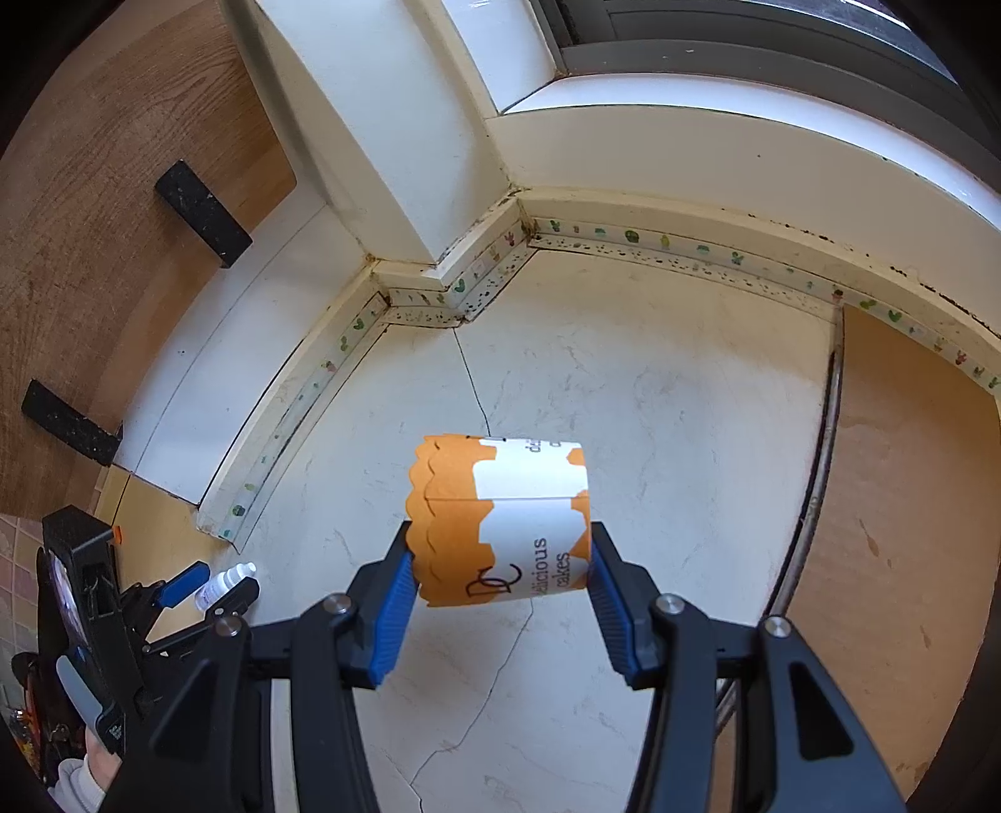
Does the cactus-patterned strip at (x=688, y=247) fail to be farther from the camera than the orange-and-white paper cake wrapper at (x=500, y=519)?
no
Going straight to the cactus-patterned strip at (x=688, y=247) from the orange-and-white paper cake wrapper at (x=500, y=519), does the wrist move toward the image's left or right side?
right
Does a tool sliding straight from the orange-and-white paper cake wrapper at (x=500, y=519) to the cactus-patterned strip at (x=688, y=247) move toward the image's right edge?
yes
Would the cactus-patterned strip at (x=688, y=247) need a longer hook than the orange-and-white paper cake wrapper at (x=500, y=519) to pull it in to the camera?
yes
